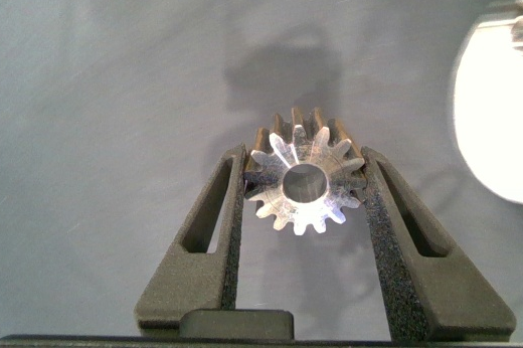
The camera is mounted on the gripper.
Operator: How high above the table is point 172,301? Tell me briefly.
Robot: It's 12.7cm up.
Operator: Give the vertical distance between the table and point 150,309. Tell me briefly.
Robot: It's 12.9cm up.
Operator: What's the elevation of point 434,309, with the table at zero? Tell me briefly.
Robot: Its height is 12.9cm.
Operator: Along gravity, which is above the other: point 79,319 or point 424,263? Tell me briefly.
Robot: It's point 424,263.
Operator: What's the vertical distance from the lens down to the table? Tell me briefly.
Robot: The camera is at 18.4cm.
